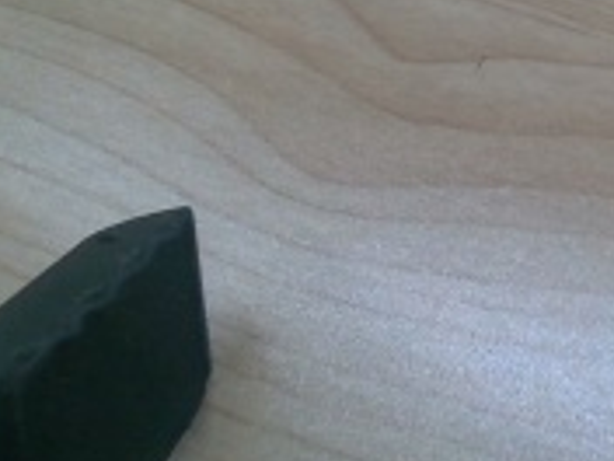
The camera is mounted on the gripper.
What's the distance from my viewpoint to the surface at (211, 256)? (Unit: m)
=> Roughly 0.119 meters.
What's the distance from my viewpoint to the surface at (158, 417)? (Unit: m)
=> Roughly 0.083 meters.
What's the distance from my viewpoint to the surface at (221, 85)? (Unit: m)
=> Roughly 0.130 meters.
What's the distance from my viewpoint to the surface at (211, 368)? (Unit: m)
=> Roughly 0.110 meters.
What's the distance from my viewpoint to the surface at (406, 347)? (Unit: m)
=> Roughly 0.107 meters.
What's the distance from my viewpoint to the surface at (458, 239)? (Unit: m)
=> Roughly 0.112 meters.
